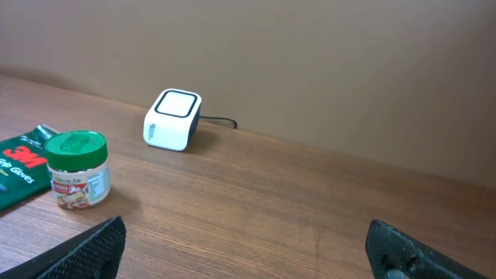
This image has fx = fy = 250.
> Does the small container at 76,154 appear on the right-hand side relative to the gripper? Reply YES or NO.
NO
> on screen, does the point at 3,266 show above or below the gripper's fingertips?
Below
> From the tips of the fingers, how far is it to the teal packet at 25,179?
About 37.9 centimetres
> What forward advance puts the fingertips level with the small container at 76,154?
About 18.5 centimetres
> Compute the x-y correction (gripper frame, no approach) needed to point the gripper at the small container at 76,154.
19.9 centimetres to the left, then 6.7 centimetres down
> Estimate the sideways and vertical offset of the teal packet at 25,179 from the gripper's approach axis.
29.6 centimetres to the left, then 11.7 centimetres down
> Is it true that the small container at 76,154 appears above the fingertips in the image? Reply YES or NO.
YES
